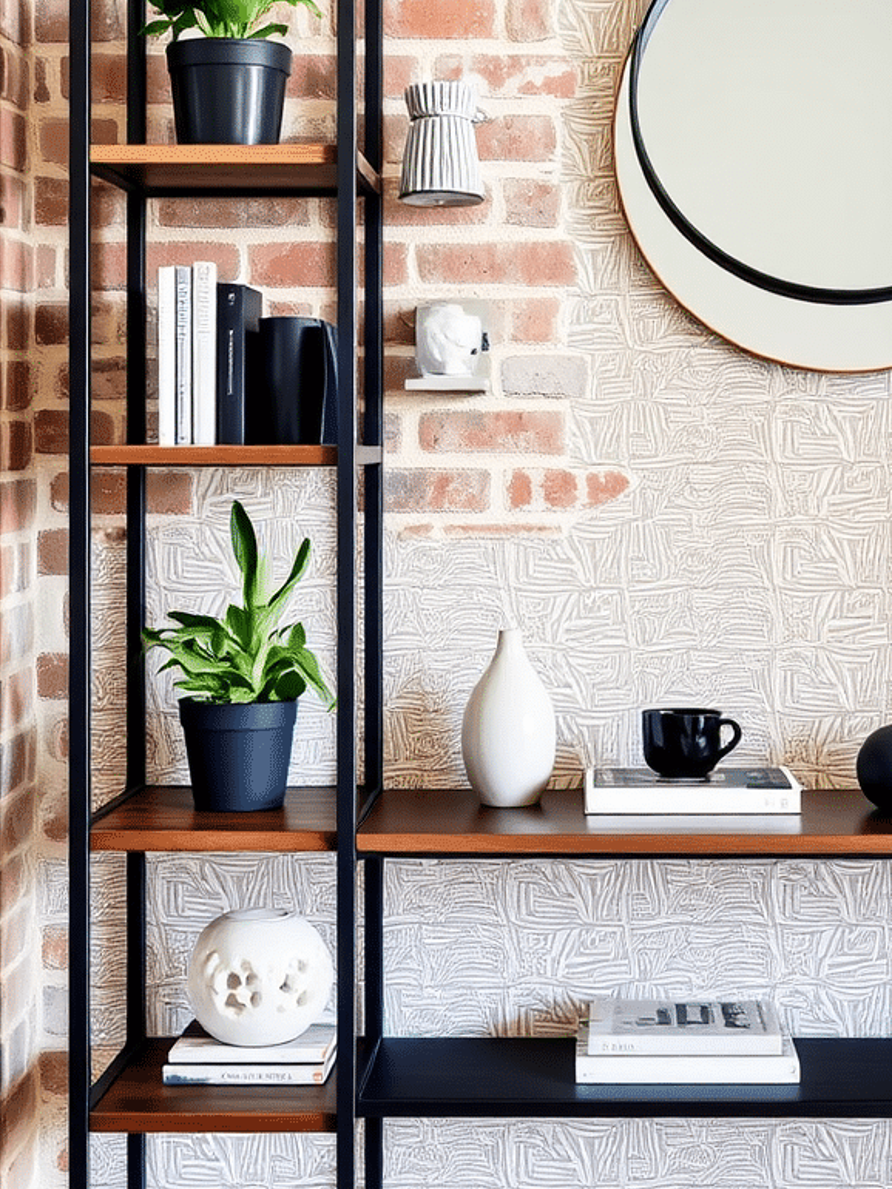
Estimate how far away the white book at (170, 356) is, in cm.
199.8
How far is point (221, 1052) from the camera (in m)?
2.053
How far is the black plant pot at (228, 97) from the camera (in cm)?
202.0
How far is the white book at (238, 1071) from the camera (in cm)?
203.7
